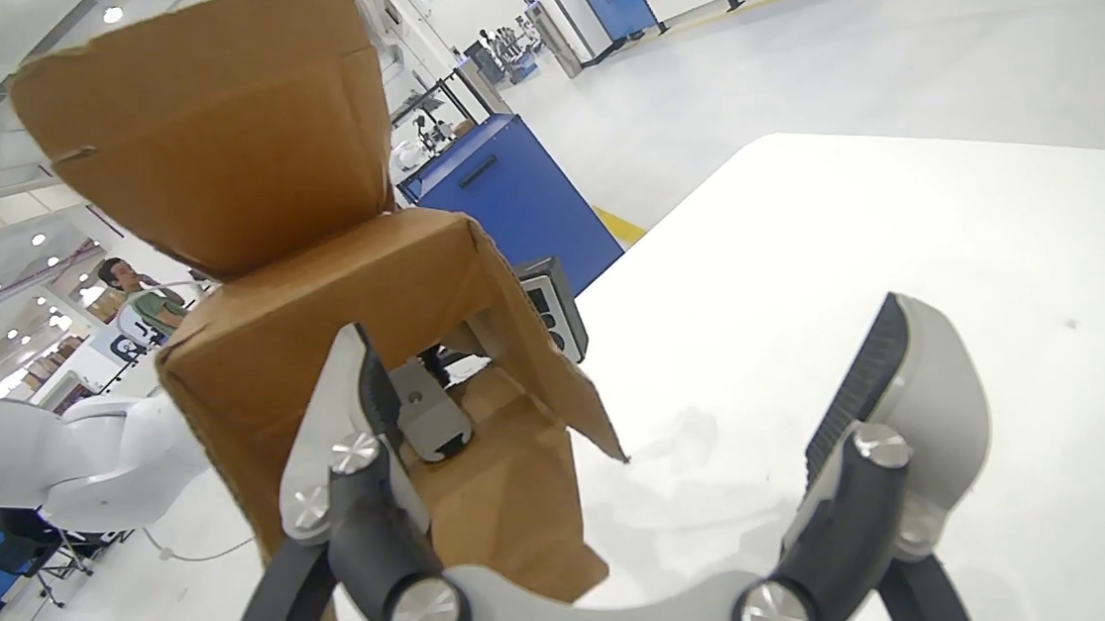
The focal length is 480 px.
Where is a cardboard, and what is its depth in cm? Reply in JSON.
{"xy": [230, 131], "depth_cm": 11.2}
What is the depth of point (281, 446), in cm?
13.1
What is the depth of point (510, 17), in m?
5.931
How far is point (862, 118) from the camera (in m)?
1.869
